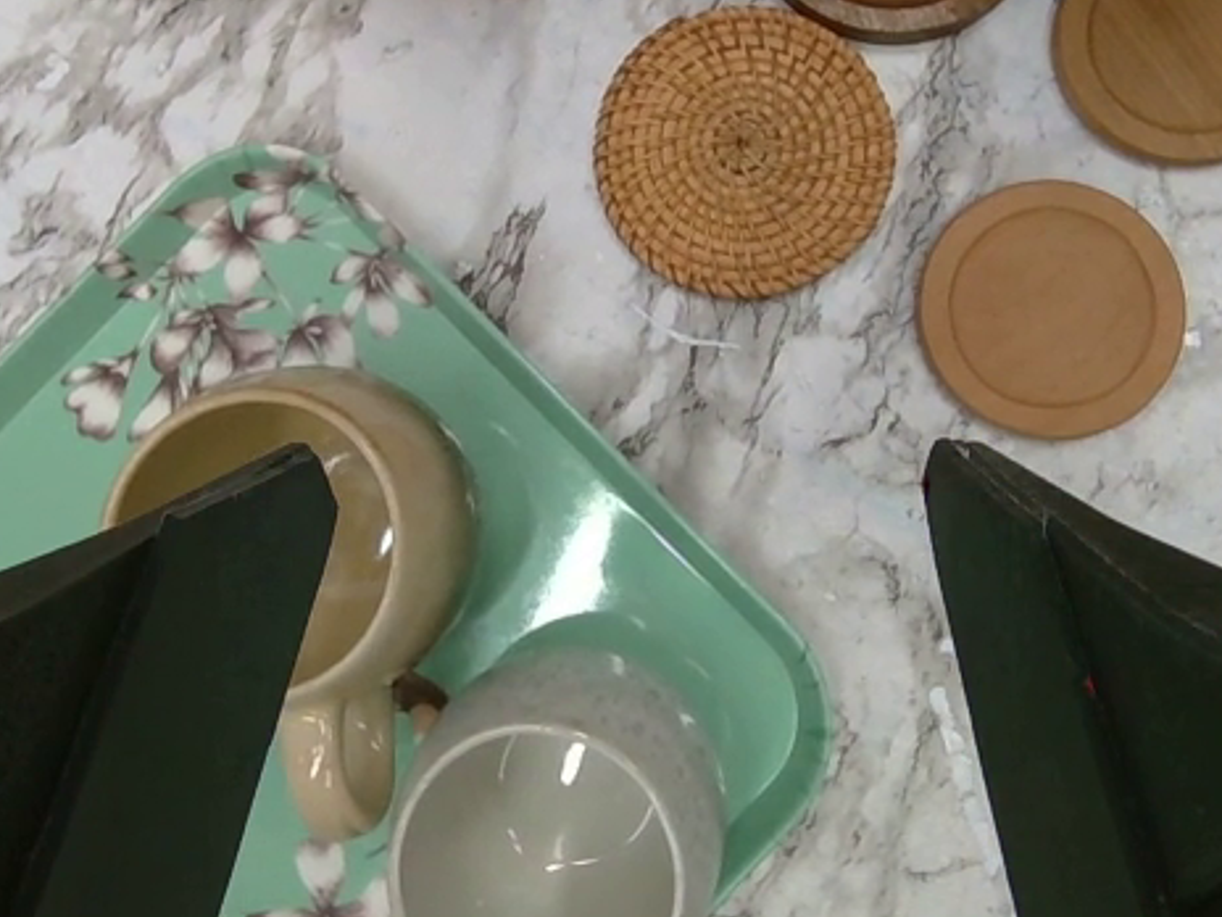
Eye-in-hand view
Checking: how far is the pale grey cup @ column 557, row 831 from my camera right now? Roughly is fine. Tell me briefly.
Depth: 34cm.
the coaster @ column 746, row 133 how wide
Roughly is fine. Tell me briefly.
Maybe 11cm.
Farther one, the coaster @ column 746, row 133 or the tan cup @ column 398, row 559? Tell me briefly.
That would be the coaster.
